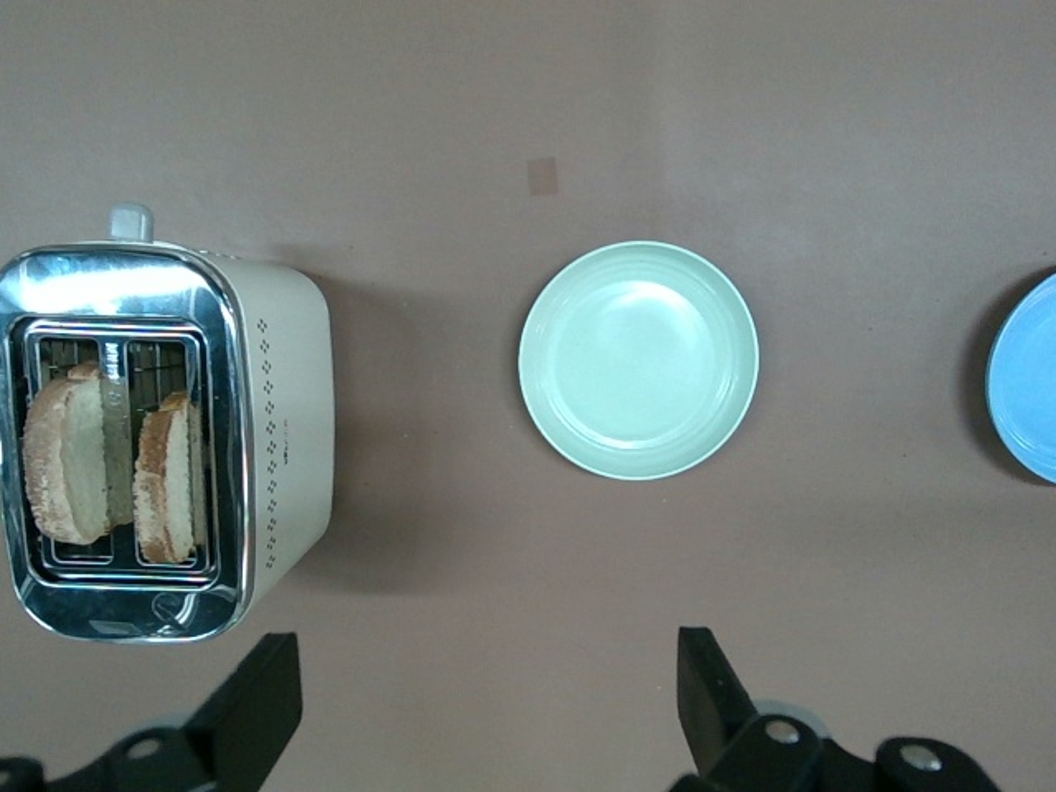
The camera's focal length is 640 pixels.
Query: Looking at this picture, how long is the slice @ [63, 466]? Round it.
Result: 9 cm
Query: Looking at the picture, what's the actual width of the pale mint-green plate @ [639, 345]? Round it.
Result: 20 cm
Query: Distance between the toaster @ [228, 330] and the pale mint-green plate @ [639, 345] please
Round it.
Result: 32 cm
Query: In this picture, how far from the camera is the pale mint-green plate @ [639, 345]? Round it.
Result: 54 cm
